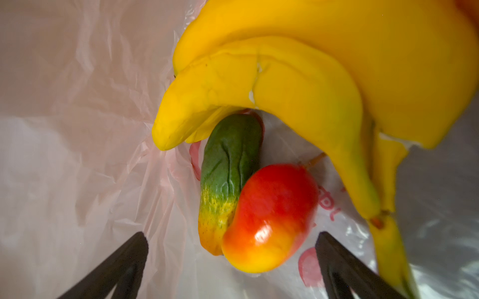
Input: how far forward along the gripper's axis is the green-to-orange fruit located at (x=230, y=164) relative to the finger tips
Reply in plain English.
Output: Approx. 2.0 inches.
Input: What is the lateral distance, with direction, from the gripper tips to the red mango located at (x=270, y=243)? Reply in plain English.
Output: 0.9 inches to the right, more or less.
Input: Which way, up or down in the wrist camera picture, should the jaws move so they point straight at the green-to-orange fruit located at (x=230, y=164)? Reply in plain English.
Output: Up.
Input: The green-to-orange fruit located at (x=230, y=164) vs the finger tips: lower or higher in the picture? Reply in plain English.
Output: In the picture, the green-to-orange fruit located at (x=230, y=164) appears higher than the finger tips.
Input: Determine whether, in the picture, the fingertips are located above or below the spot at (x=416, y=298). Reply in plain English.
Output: The fingertips appear above the spot at (x=416, y=298) in the picture.
